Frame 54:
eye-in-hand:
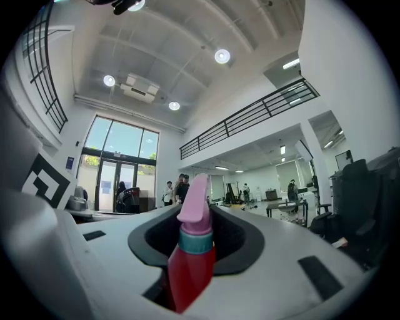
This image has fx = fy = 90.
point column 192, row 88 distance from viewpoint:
3.51 meters
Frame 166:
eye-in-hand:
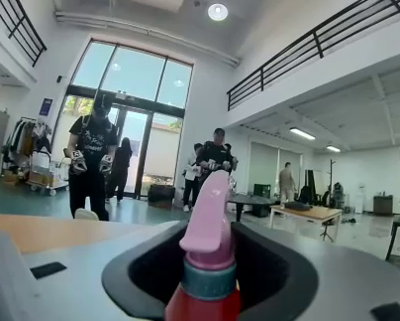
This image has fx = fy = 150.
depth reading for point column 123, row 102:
3.17 meters
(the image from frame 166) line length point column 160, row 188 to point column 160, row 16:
4.44 meters
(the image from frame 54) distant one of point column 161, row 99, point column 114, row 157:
point column 161, row 99
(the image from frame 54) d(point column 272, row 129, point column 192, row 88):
3.57 meters
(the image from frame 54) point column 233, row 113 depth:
2.59 meters
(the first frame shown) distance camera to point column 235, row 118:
2.55 meters
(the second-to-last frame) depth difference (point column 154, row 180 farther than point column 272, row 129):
1.93 meters
